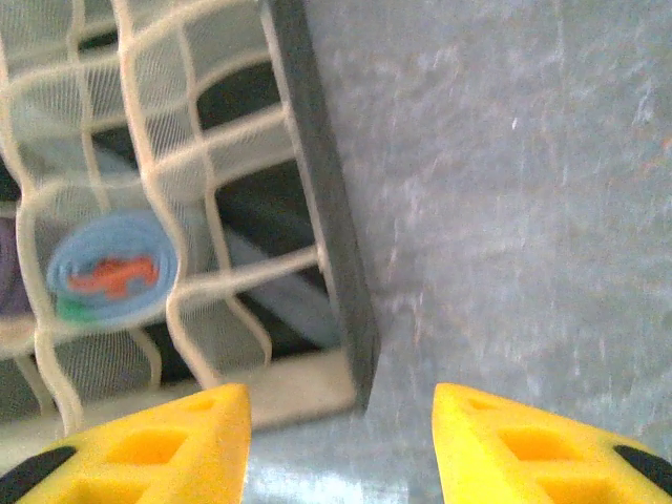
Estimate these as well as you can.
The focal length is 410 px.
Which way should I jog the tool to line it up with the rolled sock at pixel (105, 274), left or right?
left
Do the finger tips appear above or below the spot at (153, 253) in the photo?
below
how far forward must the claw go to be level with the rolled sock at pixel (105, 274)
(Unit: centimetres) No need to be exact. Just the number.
10
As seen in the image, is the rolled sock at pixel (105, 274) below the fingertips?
no
